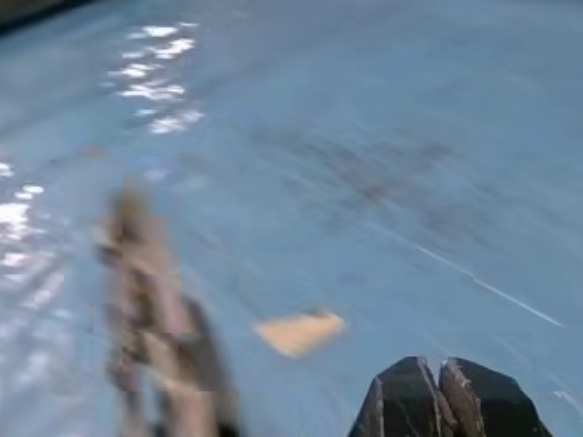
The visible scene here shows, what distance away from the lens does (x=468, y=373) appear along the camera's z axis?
84mm

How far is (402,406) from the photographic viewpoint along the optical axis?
0.077 m

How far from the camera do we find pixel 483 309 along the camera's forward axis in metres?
0.237

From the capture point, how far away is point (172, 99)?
47.9 centimetres

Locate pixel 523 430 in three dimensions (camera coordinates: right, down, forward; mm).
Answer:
(24, 22, 72)

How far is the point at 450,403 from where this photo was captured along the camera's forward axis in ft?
0.264

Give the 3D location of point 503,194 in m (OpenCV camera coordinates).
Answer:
(0.085, -0.009, 0.287)

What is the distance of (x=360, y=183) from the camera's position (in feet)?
1.067

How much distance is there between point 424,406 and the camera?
0.255ft

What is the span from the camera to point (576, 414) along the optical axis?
0.190 meters

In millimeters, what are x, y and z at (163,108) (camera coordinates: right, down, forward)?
(-79, -67, 468)

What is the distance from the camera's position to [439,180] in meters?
0.309
